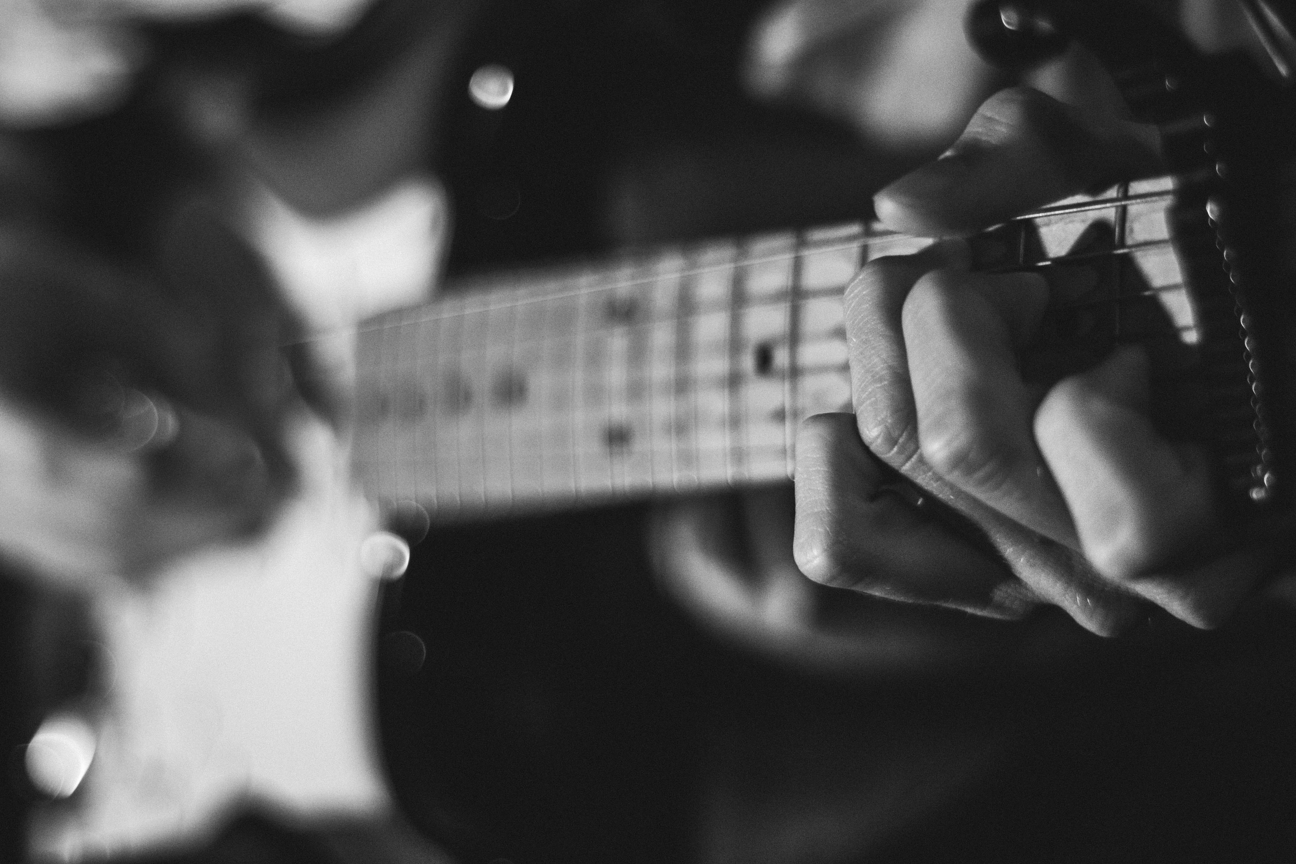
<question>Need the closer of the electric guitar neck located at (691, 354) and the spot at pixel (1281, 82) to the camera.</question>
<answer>The spot at pixel (1281, 82) is closer to the camera.</answer>
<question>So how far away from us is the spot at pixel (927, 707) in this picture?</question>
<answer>63.8 cm.</answer>
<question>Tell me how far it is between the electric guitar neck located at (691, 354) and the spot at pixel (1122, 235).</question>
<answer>About 19.5 cm apart.</answer>
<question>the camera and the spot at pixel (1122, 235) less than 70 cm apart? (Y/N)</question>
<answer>Y</answer>
